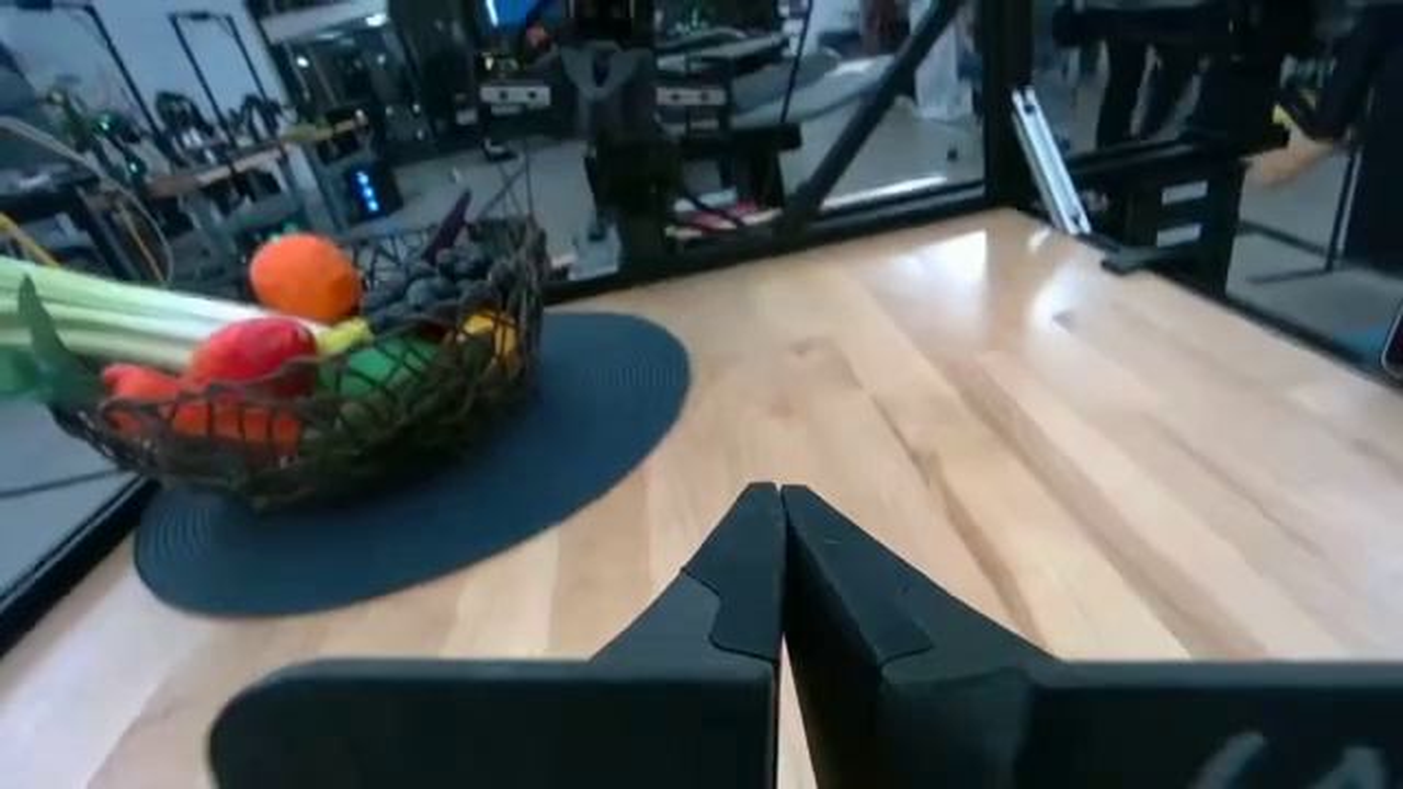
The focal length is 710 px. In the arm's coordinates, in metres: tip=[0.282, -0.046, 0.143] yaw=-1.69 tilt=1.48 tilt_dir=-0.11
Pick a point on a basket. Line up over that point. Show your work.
Basket: at (332, 406)
Going straight down, the gripper lands: below the image
Offset right in the image ≈ -0.216 m
Offset up in the image ≈ 0.236 m
Image right, in the arm's axes = (cos(yaw), sin(yaw)) = (cos(-1.69), sin(-1.69)) = (-0.119, -0.993)
Image up, in the arm's axes = (-sin(yaw), cos(yaw)) = (0.993, -0.119)
Move = offset right × image right + offset up × image up = -0.216 × (-0.119, -0.993) + 0.236 × (0.993, -0.119) = (0.260, 0.186) m
Target = tip + move = (0.282, -0.046) + (0.260, 0.186) = (0.542, 0.140) m
Length of the move = √(0.260² + 0.186²) = 0.320 m
Lined up to begin with (within 0.02 m)? 0.320 ≥ 0.02, so no
